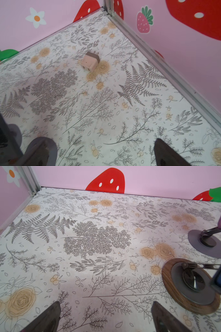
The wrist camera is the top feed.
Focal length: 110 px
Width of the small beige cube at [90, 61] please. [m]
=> 0.046 meters or so.
